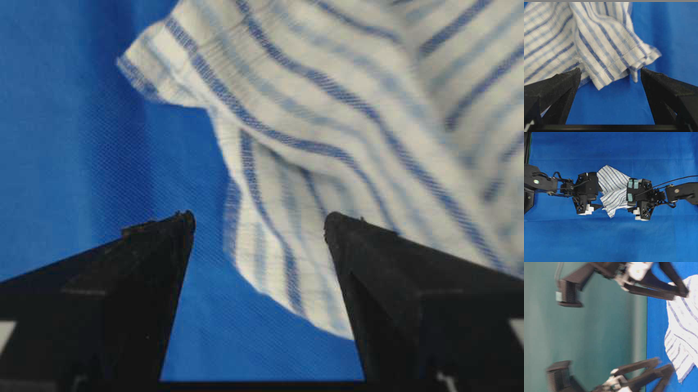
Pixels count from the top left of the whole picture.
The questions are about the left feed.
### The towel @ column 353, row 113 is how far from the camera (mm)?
Around 211 millimeters.

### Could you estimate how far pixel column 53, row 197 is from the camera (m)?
Roughly 0.228 meters.

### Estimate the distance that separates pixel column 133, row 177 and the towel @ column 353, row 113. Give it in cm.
Somewhere around 9.5 centimeters.

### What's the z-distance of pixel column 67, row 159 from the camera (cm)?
I'd say 22.8 centimeters.

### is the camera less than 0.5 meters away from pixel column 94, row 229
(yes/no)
Yes

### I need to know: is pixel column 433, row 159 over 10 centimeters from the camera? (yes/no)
Yes

